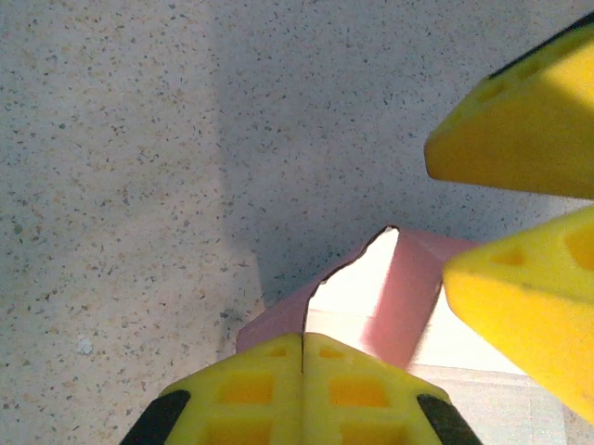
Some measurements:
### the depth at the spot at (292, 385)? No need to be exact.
About 7 cm.

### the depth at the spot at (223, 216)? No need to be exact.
About 22 cm.

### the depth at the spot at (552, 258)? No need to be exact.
About 6 cm.

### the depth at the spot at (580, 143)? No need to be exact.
About 11 cm.

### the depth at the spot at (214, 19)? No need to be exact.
About 25 cm.

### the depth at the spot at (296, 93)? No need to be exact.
About 26 cm.

